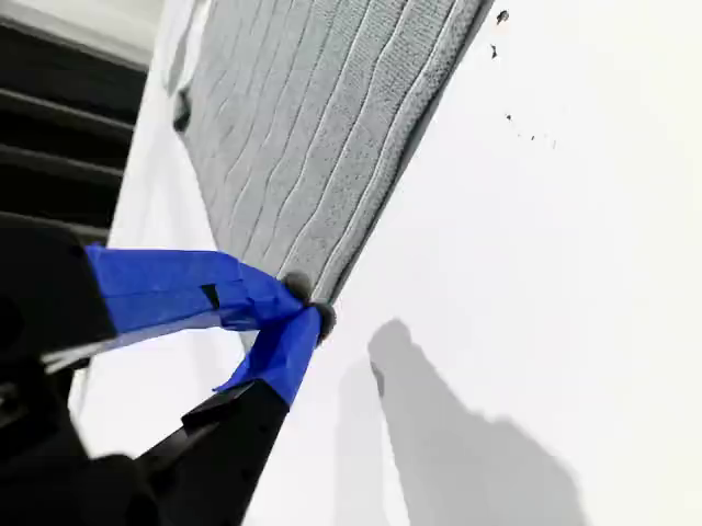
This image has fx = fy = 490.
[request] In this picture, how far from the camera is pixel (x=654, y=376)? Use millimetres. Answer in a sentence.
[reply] Pixel (x=654, y=376) sits 90 mm from the camera.
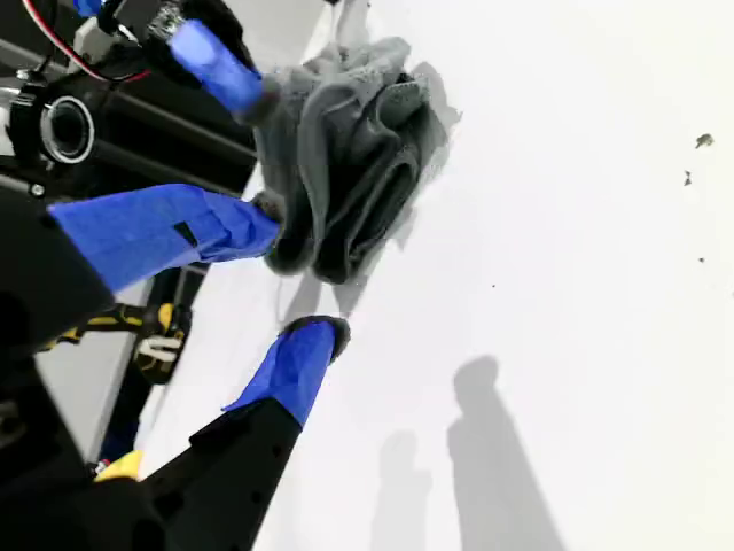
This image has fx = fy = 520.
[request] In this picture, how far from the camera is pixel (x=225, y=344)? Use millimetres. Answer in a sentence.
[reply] Pixel (x=225, y=344) sits 497 mm from the camera.
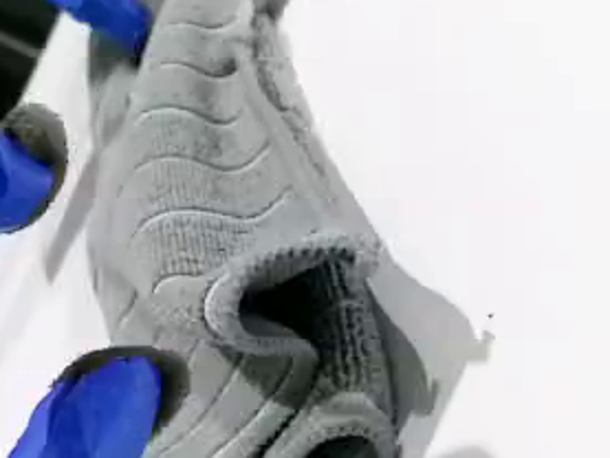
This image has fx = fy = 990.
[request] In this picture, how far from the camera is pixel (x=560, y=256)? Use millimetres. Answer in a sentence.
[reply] Pixel (x=560, y=256) sits 158 mm from the camera.
